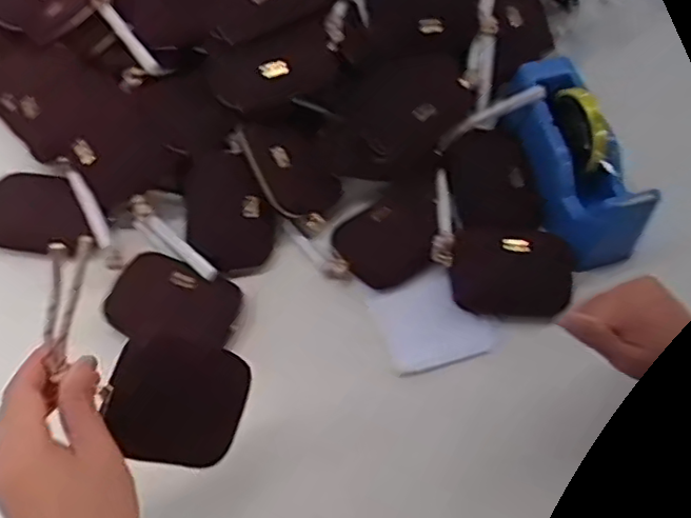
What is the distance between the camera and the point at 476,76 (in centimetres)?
69.1

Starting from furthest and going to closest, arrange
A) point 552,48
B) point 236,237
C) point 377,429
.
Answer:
point 552,48 → point 236,237 → point 377,429

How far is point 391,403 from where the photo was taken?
22.77 inches

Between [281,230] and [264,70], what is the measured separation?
0.507 feet

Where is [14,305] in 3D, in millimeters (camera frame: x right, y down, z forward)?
(-305, 43, 610)

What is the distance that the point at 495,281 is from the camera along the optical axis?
0.62m

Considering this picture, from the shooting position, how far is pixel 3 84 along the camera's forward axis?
0.71 m

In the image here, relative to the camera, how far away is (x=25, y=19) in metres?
0.77

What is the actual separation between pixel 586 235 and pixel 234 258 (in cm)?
33.6

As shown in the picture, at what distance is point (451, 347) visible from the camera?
59.3cm

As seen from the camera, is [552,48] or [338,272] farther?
[552,48]

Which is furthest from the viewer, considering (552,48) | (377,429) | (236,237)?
(552,48)

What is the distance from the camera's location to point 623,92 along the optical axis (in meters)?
0.73

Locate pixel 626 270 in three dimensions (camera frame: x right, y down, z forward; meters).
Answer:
(0.274, 0.011, 0.646)

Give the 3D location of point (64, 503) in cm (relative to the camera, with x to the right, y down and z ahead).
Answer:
(-14.7, 12.8, 34.6)

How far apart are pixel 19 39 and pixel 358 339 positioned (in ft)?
1.71

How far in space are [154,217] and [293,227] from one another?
13.5 centimetres

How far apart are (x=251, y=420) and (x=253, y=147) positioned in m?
0.26

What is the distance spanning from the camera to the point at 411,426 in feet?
1.90

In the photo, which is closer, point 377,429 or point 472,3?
point 377,429

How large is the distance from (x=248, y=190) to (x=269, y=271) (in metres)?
0.08

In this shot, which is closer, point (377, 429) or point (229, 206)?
point (377, 429)

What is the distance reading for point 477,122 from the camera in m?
0.67
